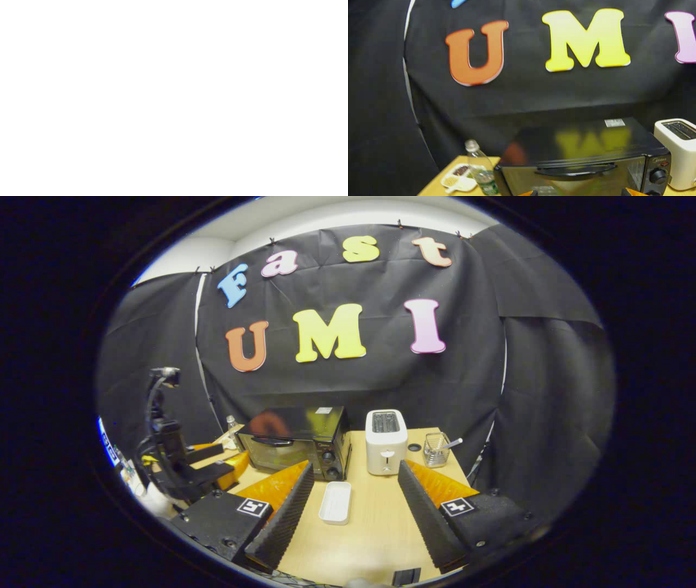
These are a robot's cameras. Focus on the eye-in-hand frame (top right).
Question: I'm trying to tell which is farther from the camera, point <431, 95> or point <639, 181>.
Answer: Point <431, 95>

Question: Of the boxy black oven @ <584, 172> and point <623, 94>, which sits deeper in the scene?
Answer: Point <623, 94>

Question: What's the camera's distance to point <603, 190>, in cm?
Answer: 25.5 centimeters

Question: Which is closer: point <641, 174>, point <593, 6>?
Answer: Point <641, 174>

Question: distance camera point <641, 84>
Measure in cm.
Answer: 57.2 centimeters

